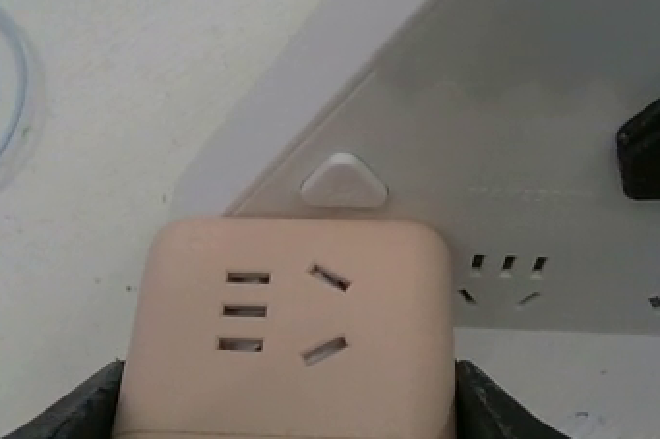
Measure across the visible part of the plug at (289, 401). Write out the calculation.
Actual size ≈ 5.2 cm
Endpoints: (121, 397), (452, 406)
Size in pixels = √((452 − 121)² + (406 − 397)²) = 331 px
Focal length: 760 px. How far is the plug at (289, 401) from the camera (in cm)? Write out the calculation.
Distance = focal length × actual size ÷ size in pixels = 760 × 5.2 ÷ 331 = 11.9 cm
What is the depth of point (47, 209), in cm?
31.9
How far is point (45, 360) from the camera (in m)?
0.301
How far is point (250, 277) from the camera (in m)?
0.130
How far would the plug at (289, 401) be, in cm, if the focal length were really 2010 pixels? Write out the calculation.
Distance = focal length × actual size ÷ size in pixels = 2010 × 5.2 ÷ 331 = 31.6 cm
